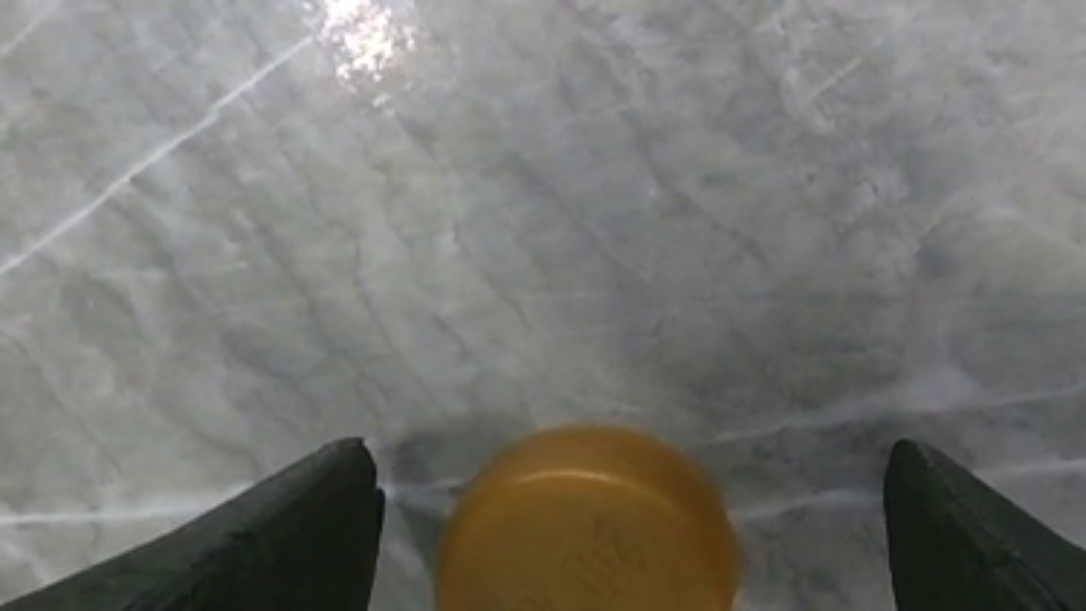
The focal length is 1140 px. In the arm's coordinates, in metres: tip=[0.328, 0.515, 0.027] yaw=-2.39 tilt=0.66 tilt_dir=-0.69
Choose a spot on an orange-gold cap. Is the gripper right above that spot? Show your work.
Orange-gold cap: at (586, 574)
Going straight down, the gripper lands at: (626, 470)
Offset right in the image ≈ -0.005 m
Offset up in the image ≈ -0.012 m
Image right, in the arm's axes = (cos(yaw), sin(yaw)) = (cos(-2.39), sin(-2.39)) = (-0.731, -0.683)
Image up, in the arm's axes = (-sin(yaw), cos(yaw)) = (0.683, -0.731)
Move = offset right · image right + offset up · image up = -0.005 · (-0.731, -0.683) + (-0.012) · (0.683, -0.731) = (-0.005, 0.012) m
New position = tip + move = (0.328, 0.515) + (-0.005, 0.012) = (0.323, 0.527) m
Distance to move = √((-0.005)² + 0.012²) = 0.013 m
Lined up (within 0.02 m)? 0.013 < 0.02, so yes
